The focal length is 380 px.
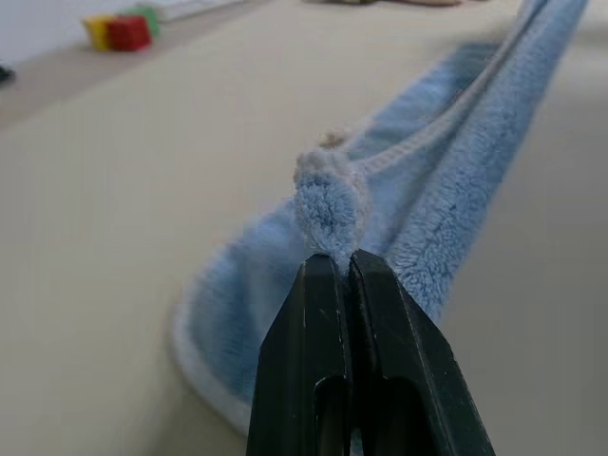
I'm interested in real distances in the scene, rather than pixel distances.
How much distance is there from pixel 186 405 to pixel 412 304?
0.10 meters

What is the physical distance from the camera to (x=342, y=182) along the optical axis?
9.3 cm

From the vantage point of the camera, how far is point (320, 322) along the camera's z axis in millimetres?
66

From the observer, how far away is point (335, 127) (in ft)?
0.95

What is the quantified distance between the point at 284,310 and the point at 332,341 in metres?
0.01

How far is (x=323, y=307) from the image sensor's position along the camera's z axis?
0.07 m

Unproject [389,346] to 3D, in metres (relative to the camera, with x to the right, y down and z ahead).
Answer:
(0.014, 0.019, 0.062)

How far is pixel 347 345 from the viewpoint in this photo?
0.205 feet

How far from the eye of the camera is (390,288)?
0.07m

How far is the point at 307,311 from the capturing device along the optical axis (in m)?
0.07

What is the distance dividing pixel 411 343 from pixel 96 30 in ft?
2.01

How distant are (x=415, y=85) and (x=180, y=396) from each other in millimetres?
299

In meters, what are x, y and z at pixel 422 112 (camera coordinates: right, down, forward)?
(0.087, -0.086, 0.273)

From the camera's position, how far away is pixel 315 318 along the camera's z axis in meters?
0.07

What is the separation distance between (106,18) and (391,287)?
1.956 feet

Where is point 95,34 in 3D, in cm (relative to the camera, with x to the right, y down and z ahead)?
(-28.8, -27.1, 51.3)

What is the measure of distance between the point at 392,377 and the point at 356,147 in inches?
7.97

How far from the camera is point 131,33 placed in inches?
19.60
